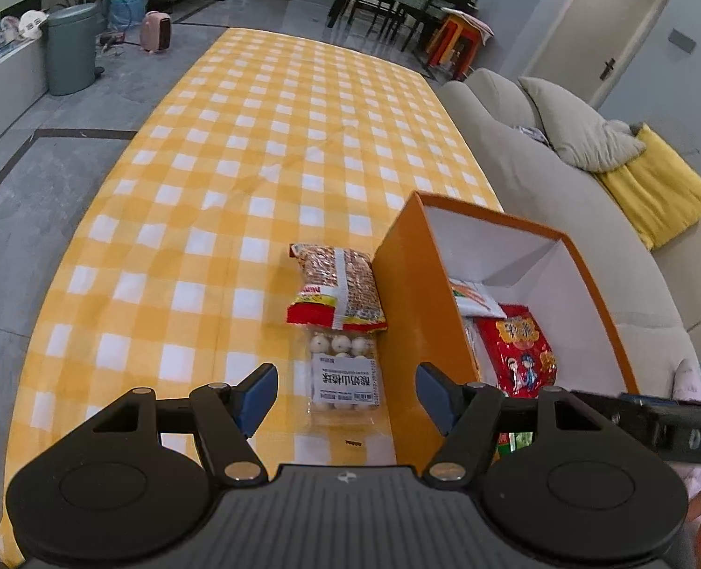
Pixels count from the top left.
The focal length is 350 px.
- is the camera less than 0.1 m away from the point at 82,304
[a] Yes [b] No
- b
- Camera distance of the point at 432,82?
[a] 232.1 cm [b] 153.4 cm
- a
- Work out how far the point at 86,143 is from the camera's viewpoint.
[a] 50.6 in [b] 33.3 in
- b
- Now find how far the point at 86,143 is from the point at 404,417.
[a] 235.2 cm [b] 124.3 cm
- b
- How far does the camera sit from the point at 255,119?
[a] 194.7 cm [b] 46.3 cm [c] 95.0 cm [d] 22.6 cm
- b
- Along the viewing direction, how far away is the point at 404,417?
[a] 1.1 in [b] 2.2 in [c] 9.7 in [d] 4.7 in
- c
